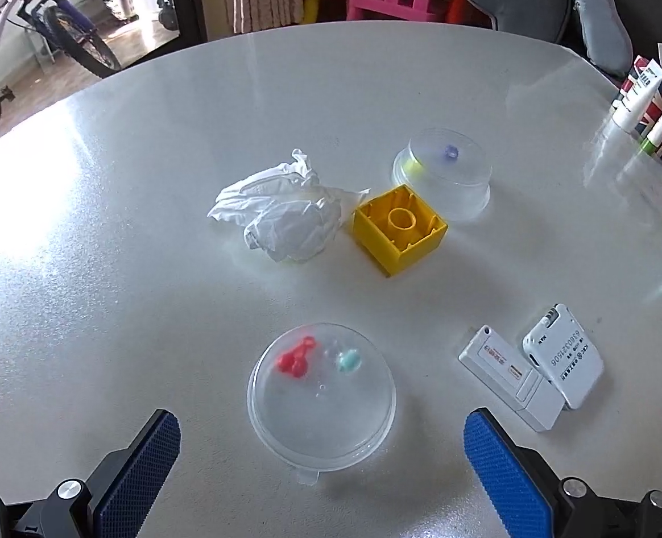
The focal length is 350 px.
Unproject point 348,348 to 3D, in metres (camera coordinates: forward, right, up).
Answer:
(0.149, 0.008, -0.035)

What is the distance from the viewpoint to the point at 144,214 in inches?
7.28

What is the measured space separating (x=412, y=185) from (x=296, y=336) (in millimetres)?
107

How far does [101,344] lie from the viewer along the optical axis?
0.473 feet

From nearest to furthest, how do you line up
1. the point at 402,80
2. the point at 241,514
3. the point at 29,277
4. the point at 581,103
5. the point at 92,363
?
1. the point at 241,514
2. the point at 92,363
3. the point at 29,277
4. the point at 402,80
5. the point at 581,103

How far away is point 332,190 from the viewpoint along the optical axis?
0.17m

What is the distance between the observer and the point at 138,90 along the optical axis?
0.861 feet

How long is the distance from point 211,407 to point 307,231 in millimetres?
85

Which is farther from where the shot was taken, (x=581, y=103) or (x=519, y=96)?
(x=581, y=103)

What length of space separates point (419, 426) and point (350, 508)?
1.78 inches

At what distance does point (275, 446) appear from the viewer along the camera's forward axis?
0.13 metres

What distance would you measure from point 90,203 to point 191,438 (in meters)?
0.17

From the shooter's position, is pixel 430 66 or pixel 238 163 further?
pixel 430 66

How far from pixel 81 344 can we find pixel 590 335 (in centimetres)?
27.8

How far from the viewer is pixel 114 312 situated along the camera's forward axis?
15.3 cm

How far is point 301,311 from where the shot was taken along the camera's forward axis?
157mm

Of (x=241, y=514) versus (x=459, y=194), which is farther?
(x=459, y=194)

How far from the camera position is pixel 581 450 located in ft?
0.41

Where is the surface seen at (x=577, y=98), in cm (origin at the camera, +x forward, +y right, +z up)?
(31.0, 29.6, 22.0)

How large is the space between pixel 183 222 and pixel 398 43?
0.30 metres

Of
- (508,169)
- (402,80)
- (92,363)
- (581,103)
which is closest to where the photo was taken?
(92,363)

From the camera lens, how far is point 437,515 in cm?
11.3

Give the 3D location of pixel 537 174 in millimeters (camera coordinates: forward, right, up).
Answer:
(219, 150, 75)
